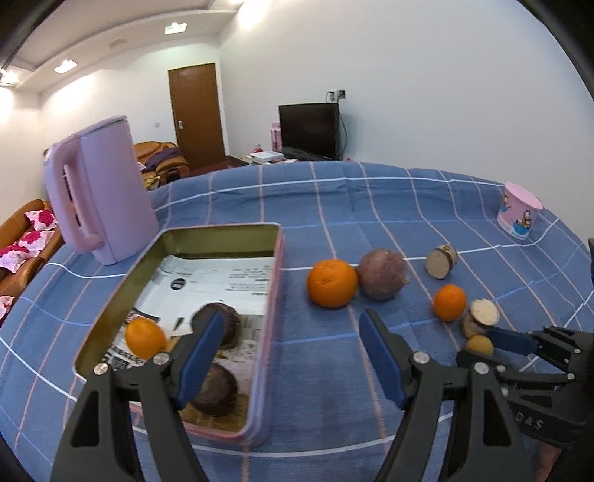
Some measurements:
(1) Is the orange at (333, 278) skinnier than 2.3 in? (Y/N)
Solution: Y.
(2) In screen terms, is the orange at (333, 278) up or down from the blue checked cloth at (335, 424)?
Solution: up
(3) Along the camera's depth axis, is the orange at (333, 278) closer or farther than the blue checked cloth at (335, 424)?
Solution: farther
